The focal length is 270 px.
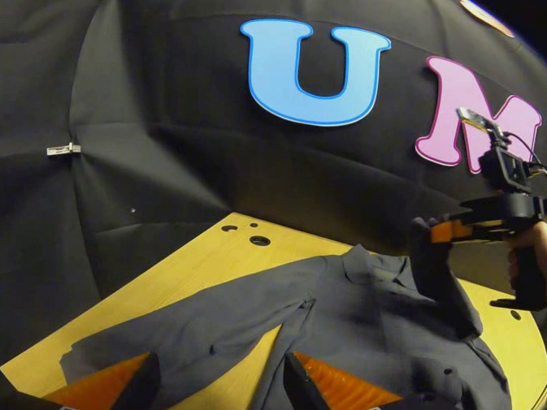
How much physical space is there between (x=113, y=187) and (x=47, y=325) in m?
0.515

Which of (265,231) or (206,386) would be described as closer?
(206,386)

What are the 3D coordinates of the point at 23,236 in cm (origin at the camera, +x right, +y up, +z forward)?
(-61.1, -6.0, 42.0)

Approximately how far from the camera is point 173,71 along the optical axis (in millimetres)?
589

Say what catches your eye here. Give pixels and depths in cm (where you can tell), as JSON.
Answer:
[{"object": "sleeve", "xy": [439, 286]}, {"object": "shirt", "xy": [354, 343], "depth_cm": 34.5}]

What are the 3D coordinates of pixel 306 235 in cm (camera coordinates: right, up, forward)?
(9.7, -9.8, 73.8)

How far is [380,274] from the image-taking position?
1.923 ft

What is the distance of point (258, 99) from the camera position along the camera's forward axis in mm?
571

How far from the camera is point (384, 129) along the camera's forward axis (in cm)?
52.6

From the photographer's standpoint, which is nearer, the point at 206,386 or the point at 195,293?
the point at 206,386

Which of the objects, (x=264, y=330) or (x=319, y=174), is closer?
(x=264, y=330)

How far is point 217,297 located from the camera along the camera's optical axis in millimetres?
395

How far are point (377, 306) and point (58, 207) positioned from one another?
0.809 meters

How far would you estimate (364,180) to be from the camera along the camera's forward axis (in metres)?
0.600

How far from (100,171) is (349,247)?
2.419 ft

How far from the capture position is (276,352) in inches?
12.05

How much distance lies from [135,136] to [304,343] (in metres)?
0.721

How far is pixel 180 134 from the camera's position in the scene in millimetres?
684
